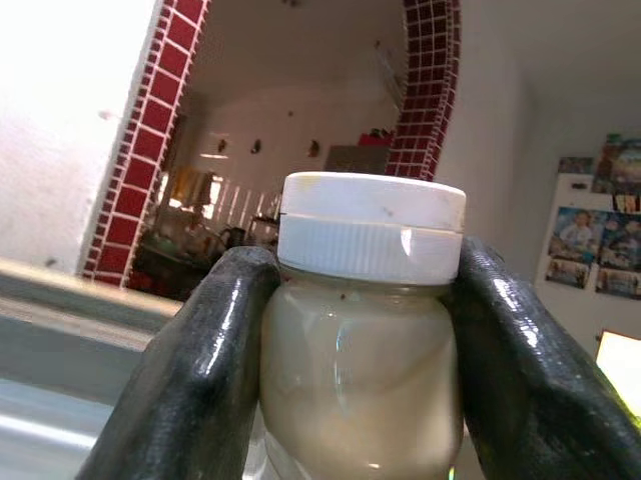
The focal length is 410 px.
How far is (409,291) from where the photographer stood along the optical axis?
0.070 meters

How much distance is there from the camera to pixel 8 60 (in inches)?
22.51

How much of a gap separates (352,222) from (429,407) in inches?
1.40

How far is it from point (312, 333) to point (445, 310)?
0.084 ft

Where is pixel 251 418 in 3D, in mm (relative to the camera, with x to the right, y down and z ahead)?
(-12, 33, 73)

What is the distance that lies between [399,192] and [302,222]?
0.059ft

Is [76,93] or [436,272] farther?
[76,93]

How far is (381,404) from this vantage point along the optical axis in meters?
0.068

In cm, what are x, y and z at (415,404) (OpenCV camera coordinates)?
(1.7, 3.0, 7.0)

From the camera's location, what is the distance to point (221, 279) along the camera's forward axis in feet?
0.243

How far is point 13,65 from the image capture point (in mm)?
576

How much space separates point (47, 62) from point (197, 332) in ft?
2.344

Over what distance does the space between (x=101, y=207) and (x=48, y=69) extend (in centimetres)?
21.6

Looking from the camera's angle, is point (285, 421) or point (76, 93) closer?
point (285, 421)

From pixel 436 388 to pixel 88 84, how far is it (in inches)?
28.51

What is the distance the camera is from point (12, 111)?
575 mm

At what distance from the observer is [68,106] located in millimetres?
613

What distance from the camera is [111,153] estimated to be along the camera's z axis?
646 millimetres

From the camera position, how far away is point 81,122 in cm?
62.3

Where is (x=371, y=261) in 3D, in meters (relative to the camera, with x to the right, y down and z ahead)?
(0.009, 0.004, 0.068)
